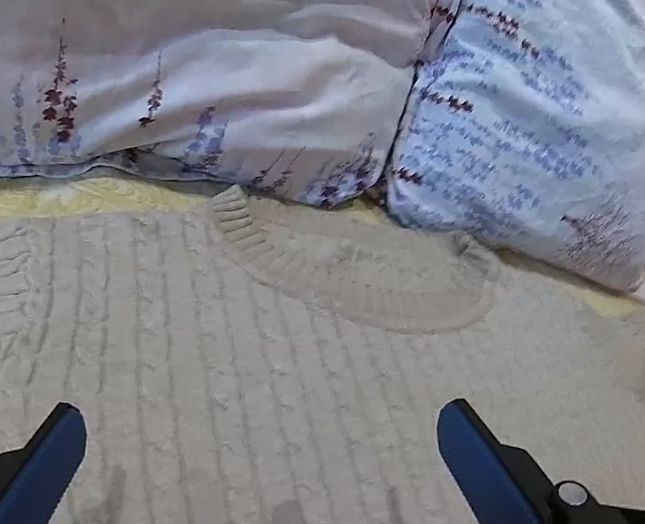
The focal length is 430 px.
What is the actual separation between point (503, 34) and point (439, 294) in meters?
0.21

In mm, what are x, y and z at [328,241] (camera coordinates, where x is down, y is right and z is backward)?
(-13, 4, -276)

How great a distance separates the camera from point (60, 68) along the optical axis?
18.5 centimetres

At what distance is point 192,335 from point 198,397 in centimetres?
3.2

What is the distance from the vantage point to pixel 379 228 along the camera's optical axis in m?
0.31

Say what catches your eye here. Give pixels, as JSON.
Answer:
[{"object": "beige cable-knit sweater", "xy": [239, 377]}]

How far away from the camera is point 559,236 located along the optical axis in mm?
341

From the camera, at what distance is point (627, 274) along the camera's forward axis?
1.305 feet

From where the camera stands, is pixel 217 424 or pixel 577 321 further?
pixel 577 321

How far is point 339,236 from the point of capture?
0.937 ft

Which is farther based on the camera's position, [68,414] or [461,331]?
[461,331]

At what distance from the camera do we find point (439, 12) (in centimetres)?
28.5

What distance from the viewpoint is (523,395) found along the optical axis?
24.2 centimetres

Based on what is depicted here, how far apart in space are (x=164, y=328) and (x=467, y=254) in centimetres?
23.3

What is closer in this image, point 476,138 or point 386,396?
point 386,396

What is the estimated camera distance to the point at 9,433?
11.7 cm

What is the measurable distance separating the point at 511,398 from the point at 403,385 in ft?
0.27

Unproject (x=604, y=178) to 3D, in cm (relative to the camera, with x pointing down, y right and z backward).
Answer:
(-7.9, 26.1, -32.1)
